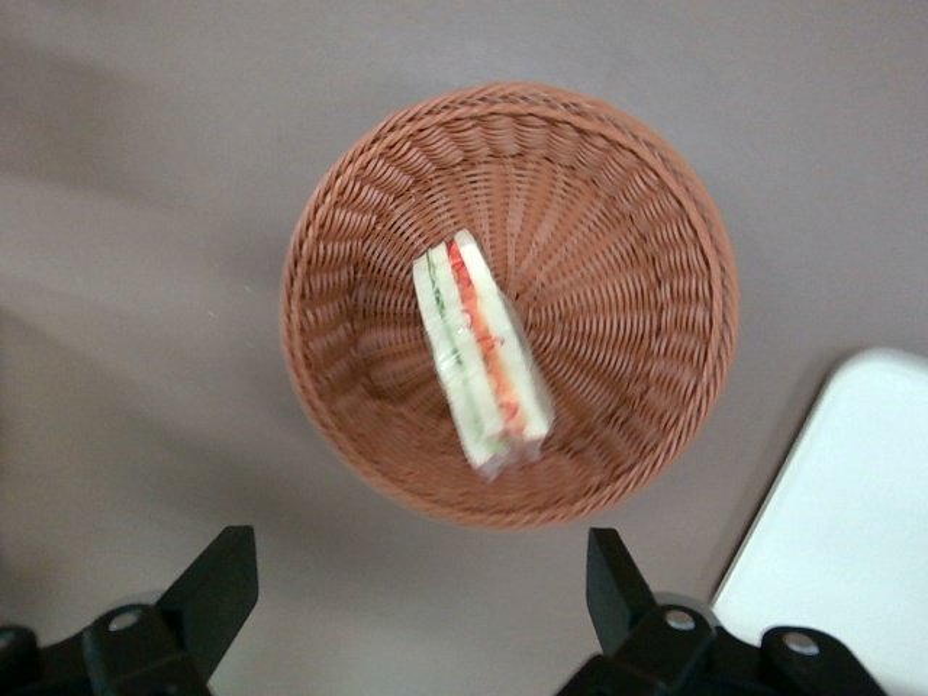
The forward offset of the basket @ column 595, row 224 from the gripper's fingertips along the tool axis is 24.0 centimeters.
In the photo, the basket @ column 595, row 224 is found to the right of the gripper.
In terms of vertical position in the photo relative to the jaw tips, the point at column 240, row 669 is further down.
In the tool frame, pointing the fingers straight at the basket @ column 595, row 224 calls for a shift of 10.0 centimeters right and 10.4 centimeters up.
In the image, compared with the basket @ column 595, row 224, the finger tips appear lower.
